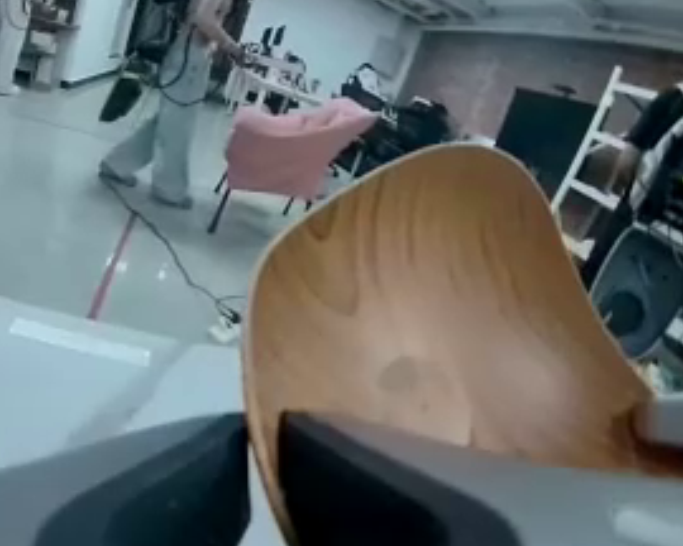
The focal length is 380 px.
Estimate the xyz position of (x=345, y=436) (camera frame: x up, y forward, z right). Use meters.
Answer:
(-0.041, 0.093, 0.002)

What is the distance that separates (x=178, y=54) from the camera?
147.8 cm

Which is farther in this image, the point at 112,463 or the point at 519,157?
the point at 519,157

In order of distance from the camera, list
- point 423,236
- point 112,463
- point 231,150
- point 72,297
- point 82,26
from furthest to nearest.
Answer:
point 82,26, point 231,150, point 72,297, point 423,236, point 112,463

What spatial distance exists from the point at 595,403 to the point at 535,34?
5221mm

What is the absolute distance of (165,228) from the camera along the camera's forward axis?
168.6 centimetres

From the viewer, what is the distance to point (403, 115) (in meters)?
4.051

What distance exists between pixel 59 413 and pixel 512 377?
49.1 cm

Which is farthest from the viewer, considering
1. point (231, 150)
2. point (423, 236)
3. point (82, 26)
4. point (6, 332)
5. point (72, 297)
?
point (82, 26)

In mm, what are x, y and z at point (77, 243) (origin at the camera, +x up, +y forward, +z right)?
(96, 1288, -1048)

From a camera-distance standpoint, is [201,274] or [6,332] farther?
[201,274]

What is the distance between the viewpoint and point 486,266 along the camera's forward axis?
214 mm

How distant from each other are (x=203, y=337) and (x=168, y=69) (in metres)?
1.271

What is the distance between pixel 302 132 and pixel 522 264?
1.669m

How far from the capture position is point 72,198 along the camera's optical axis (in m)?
1.524

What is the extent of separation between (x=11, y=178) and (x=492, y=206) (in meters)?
2.122

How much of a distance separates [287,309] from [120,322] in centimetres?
117.6

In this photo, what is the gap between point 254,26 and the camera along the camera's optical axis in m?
4.588

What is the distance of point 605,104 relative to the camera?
261.2 centimetres

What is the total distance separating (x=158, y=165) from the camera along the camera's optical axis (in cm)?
177.8

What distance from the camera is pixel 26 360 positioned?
41.2 cm

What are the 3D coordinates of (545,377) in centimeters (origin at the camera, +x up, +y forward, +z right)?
(-5.9, 20.7, 11.3)
